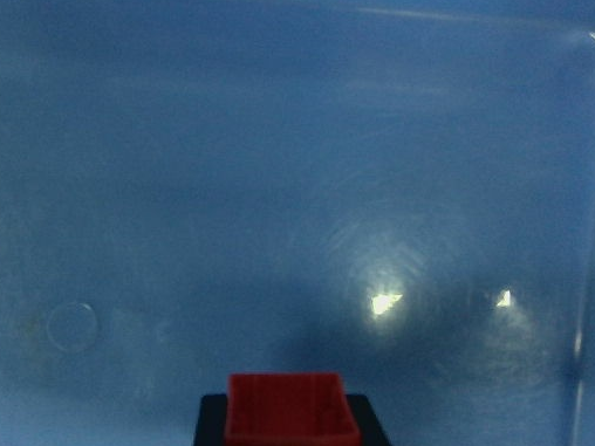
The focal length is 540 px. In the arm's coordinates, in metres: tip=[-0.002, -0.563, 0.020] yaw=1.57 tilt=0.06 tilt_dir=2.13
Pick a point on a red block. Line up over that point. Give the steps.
Red block: pixel (293, 443)
Where the gripper would land: (289, 423)
Error right in the picture ≈ -0.003 m
Error up in the picture ≈ 0.009 m (measured parallel to the ground, though from here the point appears below the landing spot)
Picture right, in the arm's axes = (cos(yaw), sin(yaw)) = (cos(1.57), sin(1.57)) = (0.001, 1.000)
Picture up, in the arm's axes = (-sin(yaw), cos(yaw)) = (-1.000, 0.001)
Move = error right × picture right + error up × picture up = -0.003 × (0.001, 1.000) + 0.009 × (-1.000, 0.001) = (-0.009, -0.003) m
Goal = tip + move = (-0.002, -0.563) + (-0.009, -0.003) = (-0.011, -0.566) m
Length of the move = √((-0.009)² + (-0.003)²) = 0.009 m
Lined up before the move (within 0.02 m)? 0.009 < 0.02, so yes
